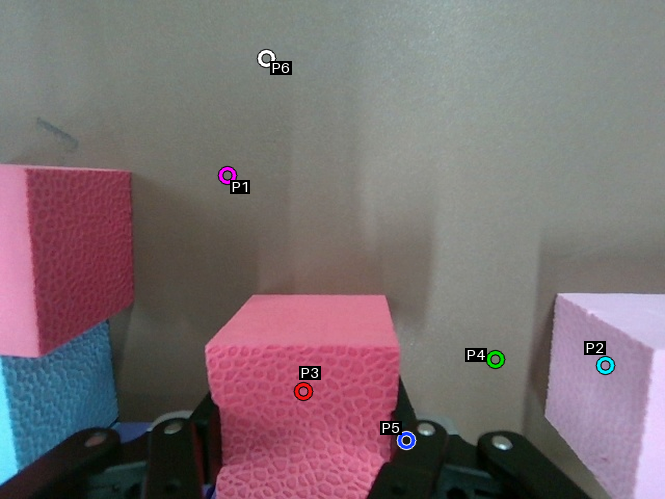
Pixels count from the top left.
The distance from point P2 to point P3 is 10.5 centimetres.
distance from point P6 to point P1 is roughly 5.0 centimetres
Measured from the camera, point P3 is 12.7 centimetres away.
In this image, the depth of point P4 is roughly 18.1 centimetres.
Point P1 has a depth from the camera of 17.1 centimetres.
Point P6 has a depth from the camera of 16.3 centimetres.
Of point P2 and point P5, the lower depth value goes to point P5.
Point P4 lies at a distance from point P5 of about 8.8 centimetres.
